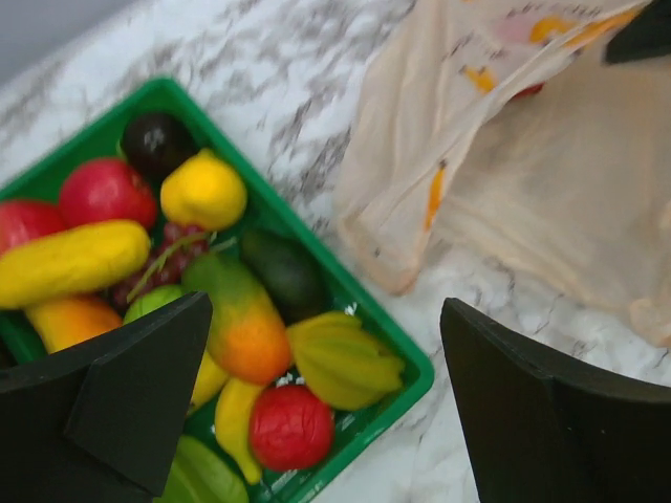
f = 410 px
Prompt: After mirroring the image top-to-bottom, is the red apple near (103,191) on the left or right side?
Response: Left

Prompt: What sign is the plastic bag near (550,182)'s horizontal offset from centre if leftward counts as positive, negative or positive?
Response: Negative

